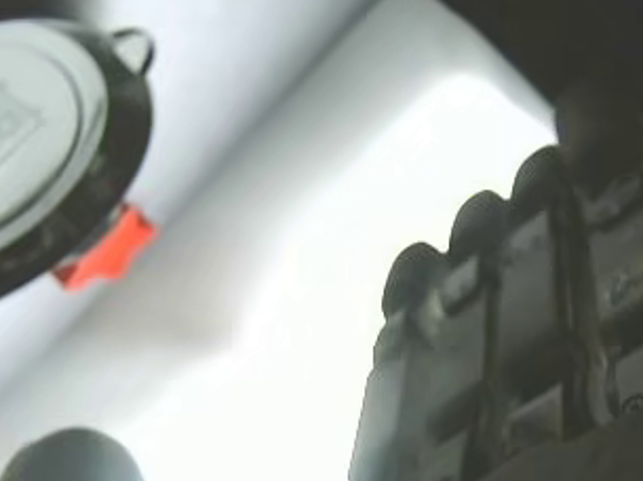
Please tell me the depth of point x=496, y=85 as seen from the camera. Approximately 48.2 cm.
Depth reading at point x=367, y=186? Approximately 48.0 cm.
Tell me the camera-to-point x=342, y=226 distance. Approximately 47.7 cm.
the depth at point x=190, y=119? Approximately 42.7 cm.
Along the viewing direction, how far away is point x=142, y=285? Approximately 48.5 cm.
